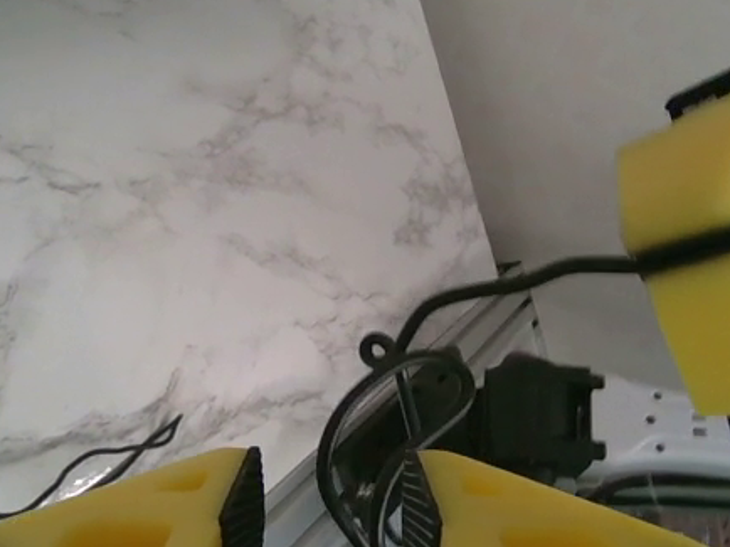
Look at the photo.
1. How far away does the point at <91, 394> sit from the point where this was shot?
About 31.8 cm from the camera.
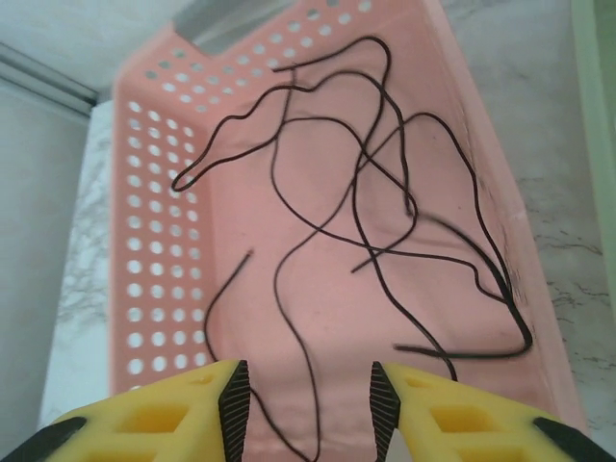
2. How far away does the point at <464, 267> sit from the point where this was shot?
About 19.5 cm from the camera.
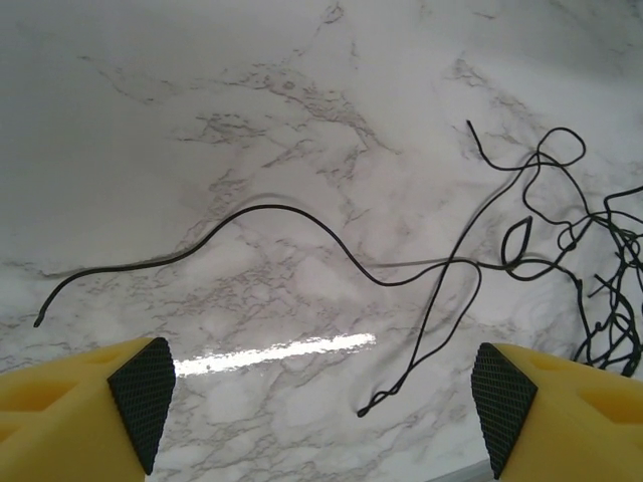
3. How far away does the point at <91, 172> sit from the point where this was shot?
About 15.7 cm from the camera.
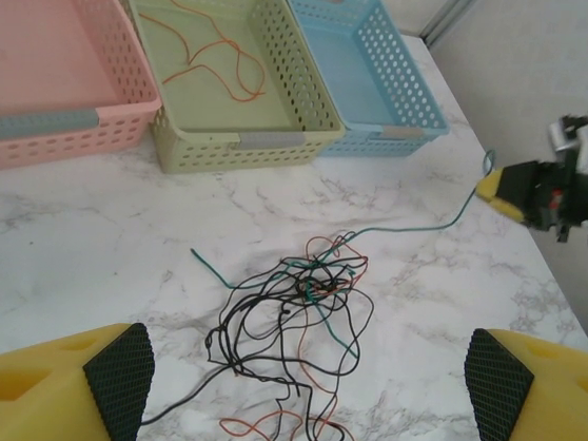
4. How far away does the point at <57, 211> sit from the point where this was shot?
About 38.4 cm from the camera.
